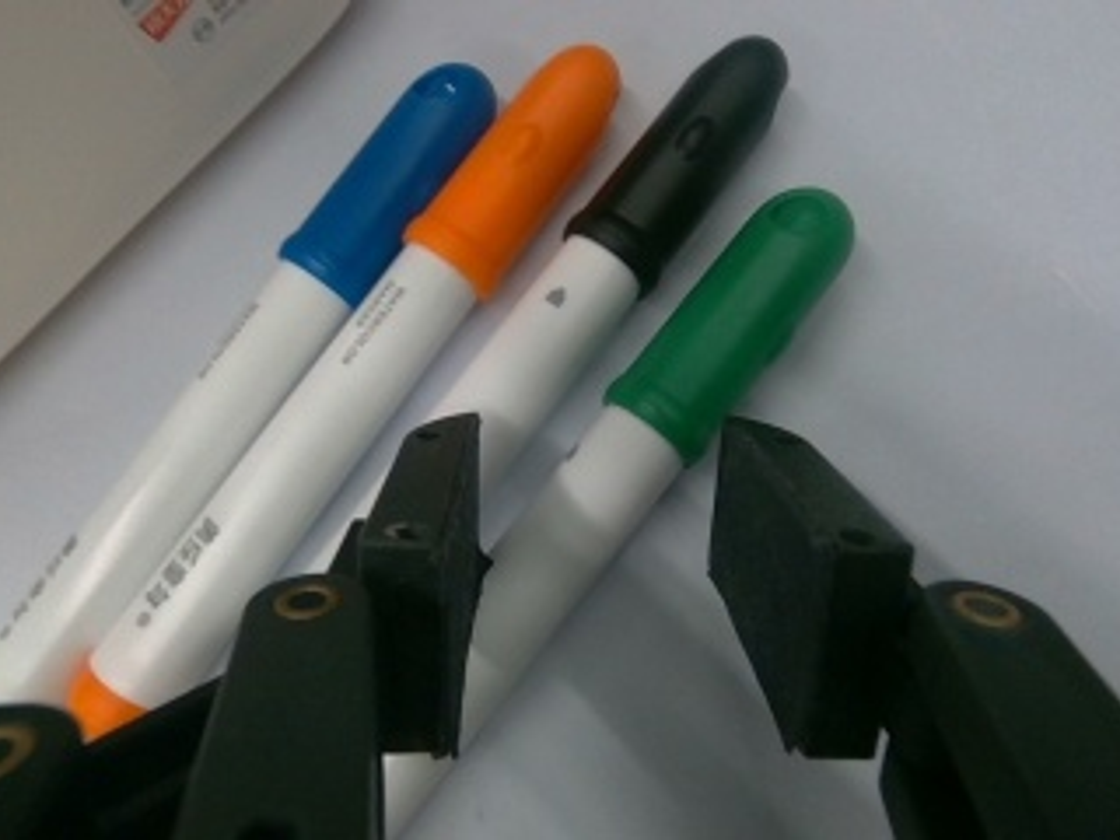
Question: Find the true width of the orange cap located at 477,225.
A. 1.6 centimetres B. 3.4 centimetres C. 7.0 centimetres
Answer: A

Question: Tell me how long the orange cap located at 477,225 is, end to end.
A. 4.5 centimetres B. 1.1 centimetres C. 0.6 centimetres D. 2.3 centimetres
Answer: A

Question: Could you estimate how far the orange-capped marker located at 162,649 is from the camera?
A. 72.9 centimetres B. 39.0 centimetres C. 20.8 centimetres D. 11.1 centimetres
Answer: D

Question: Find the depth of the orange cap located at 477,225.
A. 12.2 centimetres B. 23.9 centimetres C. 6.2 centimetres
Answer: A

